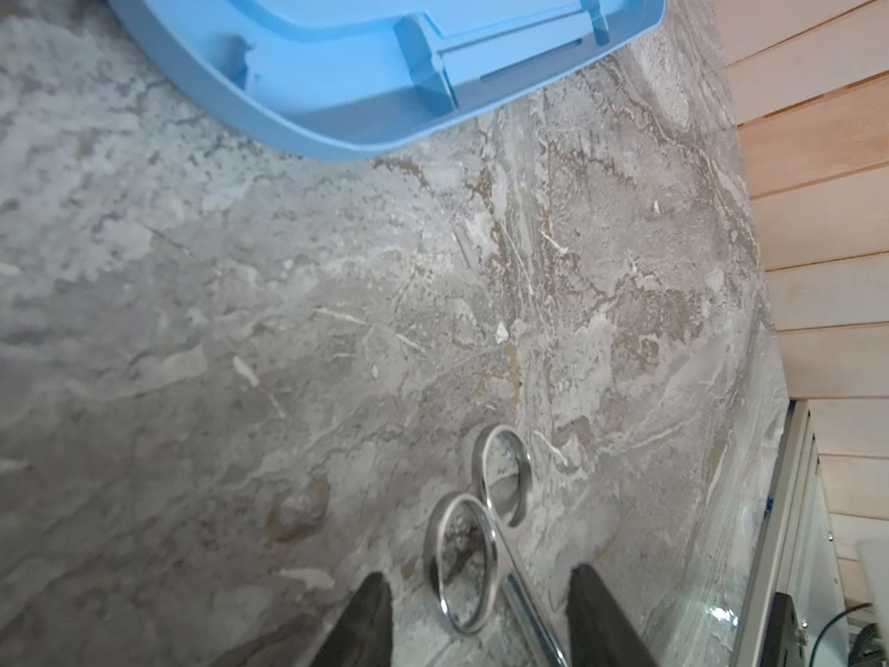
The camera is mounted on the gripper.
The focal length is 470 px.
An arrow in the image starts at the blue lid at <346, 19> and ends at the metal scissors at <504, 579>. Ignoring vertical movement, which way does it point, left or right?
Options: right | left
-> right
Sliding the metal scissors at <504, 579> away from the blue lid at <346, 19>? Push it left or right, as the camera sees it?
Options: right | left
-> right
